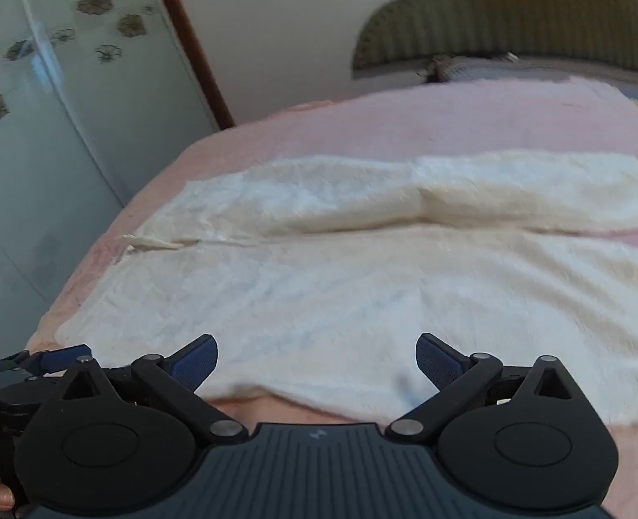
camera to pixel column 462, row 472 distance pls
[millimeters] ~41 mm.
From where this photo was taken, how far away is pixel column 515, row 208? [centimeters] ~28.1 cm.
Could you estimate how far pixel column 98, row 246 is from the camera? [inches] ~23.0 in.
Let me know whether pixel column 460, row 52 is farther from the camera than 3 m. No.
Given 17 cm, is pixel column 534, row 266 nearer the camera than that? No.
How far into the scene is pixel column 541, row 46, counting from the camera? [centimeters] ~106.3 cm.
